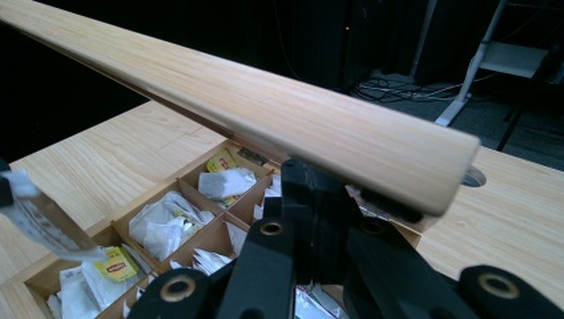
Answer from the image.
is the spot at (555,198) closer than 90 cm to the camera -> Yes.
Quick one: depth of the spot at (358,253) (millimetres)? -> 66 mm.
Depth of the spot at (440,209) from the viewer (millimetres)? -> 47 mm.
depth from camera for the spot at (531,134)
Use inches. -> 64.7 in.
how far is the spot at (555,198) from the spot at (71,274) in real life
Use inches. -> 20.9 in.
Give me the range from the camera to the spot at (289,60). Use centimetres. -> 181.9 cm.
